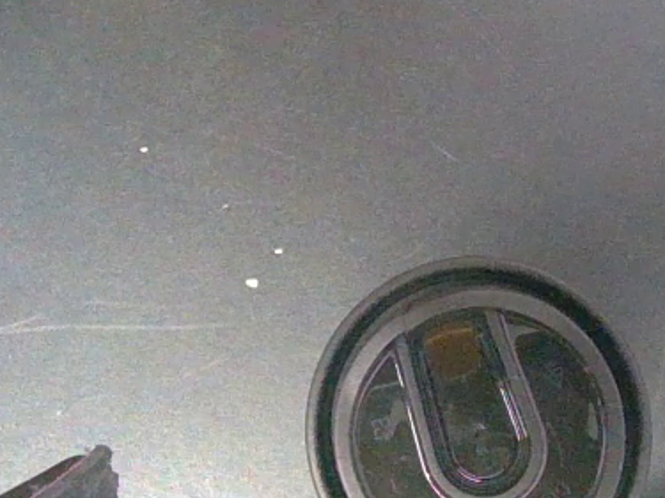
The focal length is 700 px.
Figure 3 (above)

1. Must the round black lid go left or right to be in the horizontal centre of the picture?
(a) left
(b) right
a
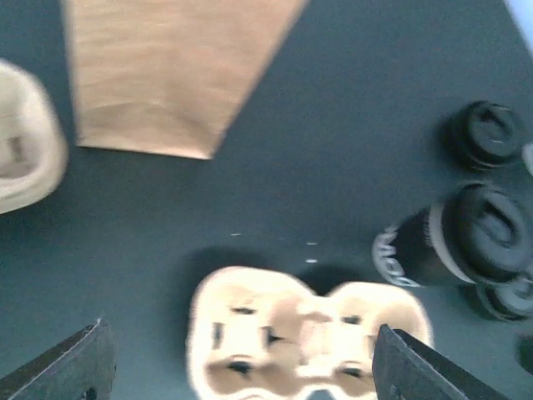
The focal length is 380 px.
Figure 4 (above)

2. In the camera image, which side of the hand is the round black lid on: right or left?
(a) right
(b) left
a
